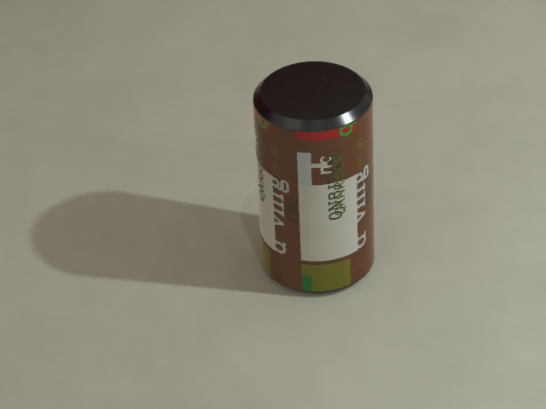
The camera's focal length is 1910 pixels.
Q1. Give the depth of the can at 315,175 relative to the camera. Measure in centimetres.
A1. I'd say 104.3 centimetres.

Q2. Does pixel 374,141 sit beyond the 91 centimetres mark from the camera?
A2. Yep

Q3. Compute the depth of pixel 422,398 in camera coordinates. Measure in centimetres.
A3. I'd estimate 102.7 centimetres.

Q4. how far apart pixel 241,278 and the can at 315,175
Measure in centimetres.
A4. approx 10.1 centimetres

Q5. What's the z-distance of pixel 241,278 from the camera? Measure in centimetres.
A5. About 111.4 centimetres.

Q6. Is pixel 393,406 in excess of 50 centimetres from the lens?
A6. Yep

